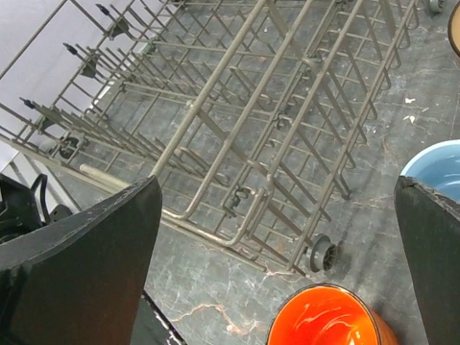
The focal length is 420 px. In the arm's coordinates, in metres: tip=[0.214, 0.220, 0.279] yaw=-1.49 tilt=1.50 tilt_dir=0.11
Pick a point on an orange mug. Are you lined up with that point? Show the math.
Orange mug: pixel (329, 333)
Where the gripper would land if lowered straight down: (411, 322)
Gap right in the image: about -0.061 m
Gap up in the image: about -0.010 m
Image right, in the arm's axes = (cos(yaw), sin(yaw)) = (cos(-1.49), sin(-1.49)) = (0.081, -0.997)
Image up, in the arm's axes = (-sin(yaw), cos(yaw)) = (0.997, 0.081)
Move = gap right * image right + gap up * image up = -0.061 * (0.081, -0.997) + (-0.010) * (0.997, 0.081) = (-0.015, 0.060) m
Target = tip + move = (0.214, 0.220) + (-0.015, 0.060) = (0.199, 0.280) m
Distance to move = sqrt((-0.015)^2 + 0.060^2) = 0.062 m
Lined up (within 0.02 m)? 0.062 >= 0.02, so no
